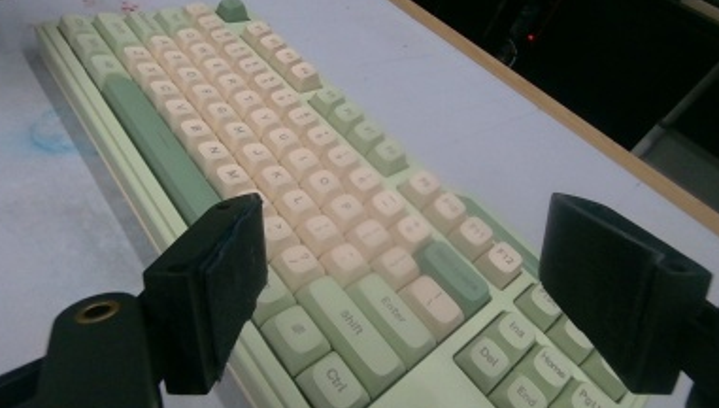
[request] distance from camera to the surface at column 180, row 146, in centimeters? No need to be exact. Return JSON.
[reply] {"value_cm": 21}
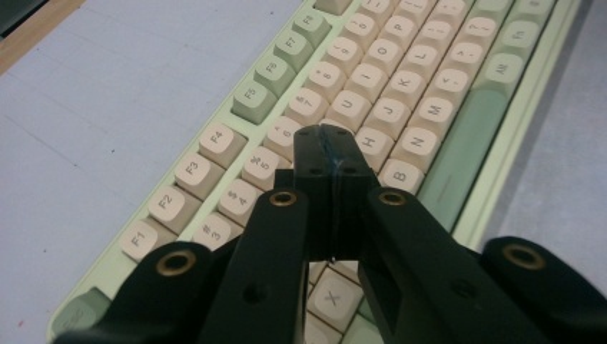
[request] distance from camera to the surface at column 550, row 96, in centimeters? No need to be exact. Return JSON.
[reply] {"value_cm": 17}
